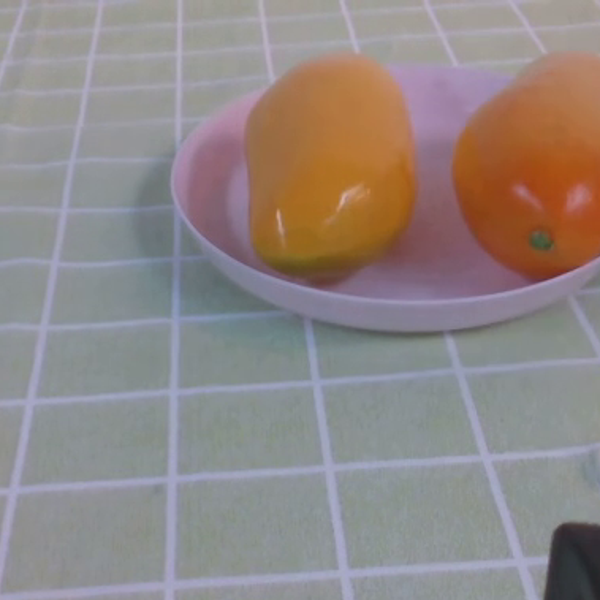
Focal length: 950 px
**Any idea how wide the mango @ (331, 162) is?
1: 1.4 centimeters 2: 2.9 centimeters 3: 0.6 centimeters 4: 6.1 centimeters**
4

